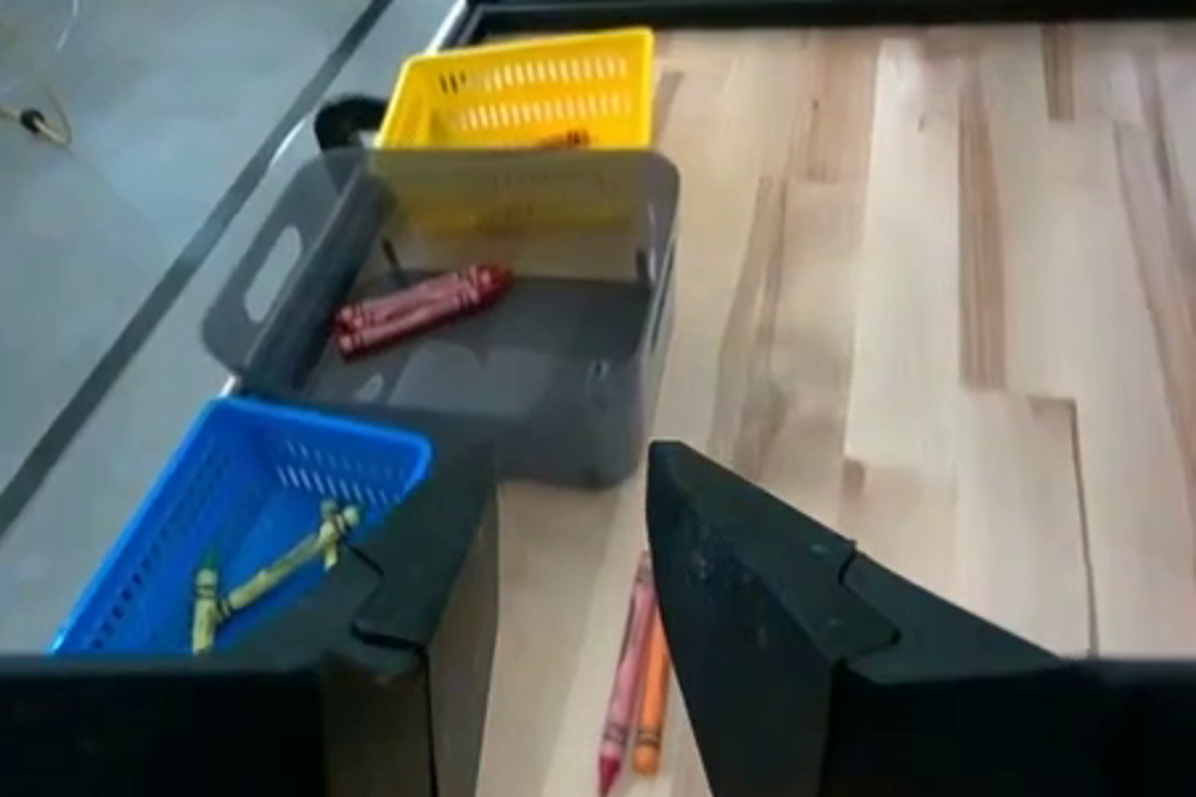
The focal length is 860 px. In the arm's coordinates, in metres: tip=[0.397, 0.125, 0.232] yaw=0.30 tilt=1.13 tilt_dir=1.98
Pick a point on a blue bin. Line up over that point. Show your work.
Blue bin: pixel (265, 536)
Going straight down, the gripper lands: below the image
Error right in the image: about -0.170 m
Error up in the image: about 0.143 m
Image right, in the arm's axes = (cos(yaw), sin(yaw)) = (cos(0.30), sin(0.30)) = (0.955, 0.296)
Image up, in the arm's axes = (-sin(yaw), cos(yaw)) = (-0.296, 0.955)
Move = error right * image right + error up * image up = -0.170 * (0.955, 0.296) + 0.143 * (-0.296, 0.955) = (-0.205, 0.086) m
Goal = tip + move = (0.397, 0.125) + (-0.205, 0.086) = (0.192, 0.211) m
Distance to move = sqrt((-0.205)^2 + 0.086^2) = 0.222 m
Lined up before the move (within 0.02 m)? 0.222 >= 0.02, so no
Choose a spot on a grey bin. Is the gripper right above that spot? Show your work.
Grey bin: pixel (435, 348)
Going straight down, the gripper lands: below the image
Error right in the image: about -0.094 m
Error up in the image: about 0.243 m
Image right, in the arm's axes = (cos(yaw), sin(yaw)) = (cos(0.30), sin(0.30)) = (0.955, 0.296)
Image up, in the arm's axes = (-sin(yaw), cos(yaw)) = (-0.296, 0.955)
Move = error right * image right + error up * image up = -0.094 * (0.955, 0.296) + 0.243 * (-0.296, 0.955) = (-0.162, 0.204) m
Goal = tip + move = (0.397, 0.125) + (-0.162, 0.204) = (0.235, 0.329) m
Distance to move = sqrt((-0.162)^2 + 0.204^2) = 0.260 m
Lined up (within 0.02 m)? 0.260 >= 0.02, so no
